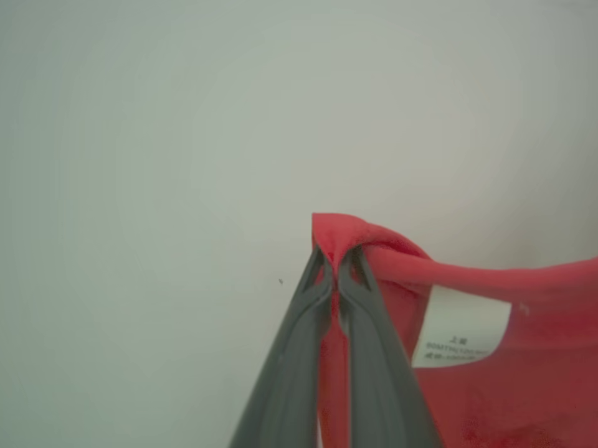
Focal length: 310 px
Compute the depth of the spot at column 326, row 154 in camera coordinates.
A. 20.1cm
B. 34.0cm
B
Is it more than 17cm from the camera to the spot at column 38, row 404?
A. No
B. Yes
B
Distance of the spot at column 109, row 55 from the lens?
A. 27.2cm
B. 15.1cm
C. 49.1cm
A
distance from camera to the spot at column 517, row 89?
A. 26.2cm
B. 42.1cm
B
